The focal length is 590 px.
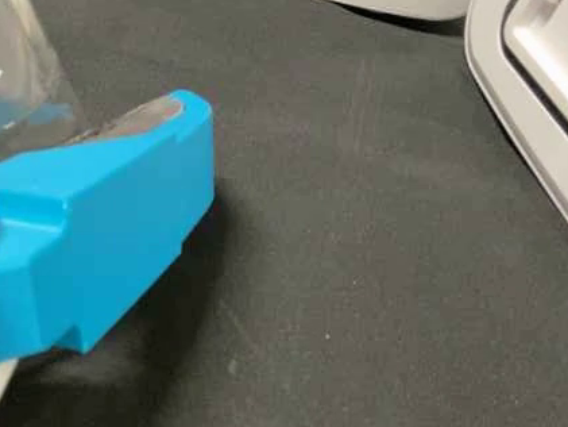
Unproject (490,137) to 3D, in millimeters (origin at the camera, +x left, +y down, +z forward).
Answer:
(-90, -33, 267)

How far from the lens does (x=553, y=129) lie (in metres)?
0.24

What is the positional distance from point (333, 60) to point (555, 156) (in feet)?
0.34

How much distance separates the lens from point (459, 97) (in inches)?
11.06

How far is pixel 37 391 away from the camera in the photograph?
0.15m

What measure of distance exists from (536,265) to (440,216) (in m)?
0.04

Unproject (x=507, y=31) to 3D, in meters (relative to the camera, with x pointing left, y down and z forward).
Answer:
(-0.094, -0.077, 0.262)

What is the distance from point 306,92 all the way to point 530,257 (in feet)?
0.37

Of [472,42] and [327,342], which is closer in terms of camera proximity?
[327,342]

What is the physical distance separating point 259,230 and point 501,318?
0.284 feet

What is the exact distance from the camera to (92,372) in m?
0.16

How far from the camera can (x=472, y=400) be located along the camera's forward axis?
0.18 meters

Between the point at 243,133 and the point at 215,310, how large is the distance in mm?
83

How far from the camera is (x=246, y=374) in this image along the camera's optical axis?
0.17 m

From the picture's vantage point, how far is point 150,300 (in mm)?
179

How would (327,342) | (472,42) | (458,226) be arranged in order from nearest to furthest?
(327,342) → (458,226) → (472,42)

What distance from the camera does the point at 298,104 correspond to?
0.26 m

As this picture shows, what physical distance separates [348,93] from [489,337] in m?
0.12

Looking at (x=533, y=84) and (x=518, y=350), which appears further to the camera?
(x=533, y=84)

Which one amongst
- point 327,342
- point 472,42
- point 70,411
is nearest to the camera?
point 70,411

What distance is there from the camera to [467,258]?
218 mm

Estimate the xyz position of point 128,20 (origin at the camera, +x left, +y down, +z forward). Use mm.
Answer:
(71, -87, 267)
